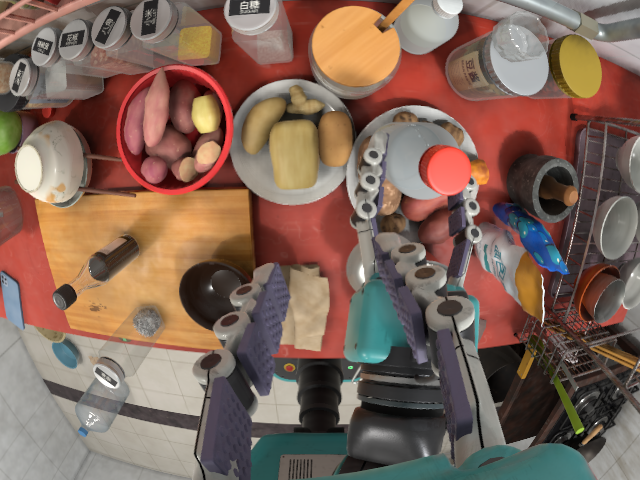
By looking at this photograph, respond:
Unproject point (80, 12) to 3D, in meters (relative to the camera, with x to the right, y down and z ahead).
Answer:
(-0.317, -0.301, 0.263)

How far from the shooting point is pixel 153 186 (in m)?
0.396

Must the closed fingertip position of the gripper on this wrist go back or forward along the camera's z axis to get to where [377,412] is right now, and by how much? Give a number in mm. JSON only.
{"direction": "forward", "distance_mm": 23}

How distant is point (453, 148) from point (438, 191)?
0.099ft

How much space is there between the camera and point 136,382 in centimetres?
171.2

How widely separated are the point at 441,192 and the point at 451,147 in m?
0.030

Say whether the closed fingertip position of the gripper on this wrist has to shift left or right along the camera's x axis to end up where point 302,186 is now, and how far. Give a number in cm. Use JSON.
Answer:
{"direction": "left", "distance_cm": 2.7}

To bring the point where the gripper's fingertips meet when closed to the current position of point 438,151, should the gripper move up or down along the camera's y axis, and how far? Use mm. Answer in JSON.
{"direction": "up", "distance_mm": 78}

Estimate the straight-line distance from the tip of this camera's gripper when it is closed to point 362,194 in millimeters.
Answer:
106

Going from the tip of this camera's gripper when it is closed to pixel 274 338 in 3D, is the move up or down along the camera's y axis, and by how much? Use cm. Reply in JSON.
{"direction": "down", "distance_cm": 1.9}

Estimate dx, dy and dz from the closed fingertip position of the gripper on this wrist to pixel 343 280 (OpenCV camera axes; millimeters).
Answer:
(33, 43, 360)

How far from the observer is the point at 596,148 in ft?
1.370

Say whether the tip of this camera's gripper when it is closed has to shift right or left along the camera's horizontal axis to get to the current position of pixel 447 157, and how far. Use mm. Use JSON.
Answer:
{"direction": "right", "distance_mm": 77}

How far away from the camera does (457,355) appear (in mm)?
71

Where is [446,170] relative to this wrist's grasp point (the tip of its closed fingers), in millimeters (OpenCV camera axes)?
(77, -66, 46)

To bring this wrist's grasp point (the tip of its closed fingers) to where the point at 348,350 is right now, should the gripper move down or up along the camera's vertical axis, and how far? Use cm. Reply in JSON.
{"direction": "down", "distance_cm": 5.1}

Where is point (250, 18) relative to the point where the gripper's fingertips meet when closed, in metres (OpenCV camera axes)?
(-0.067, -0.220, 0.087)

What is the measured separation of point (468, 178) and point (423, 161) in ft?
0.107

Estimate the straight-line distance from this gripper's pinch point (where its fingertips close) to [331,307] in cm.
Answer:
38.9

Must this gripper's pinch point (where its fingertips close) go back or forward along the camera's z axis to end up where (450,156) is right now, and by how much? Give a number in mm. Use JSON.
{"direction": "forward", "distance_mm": 43}
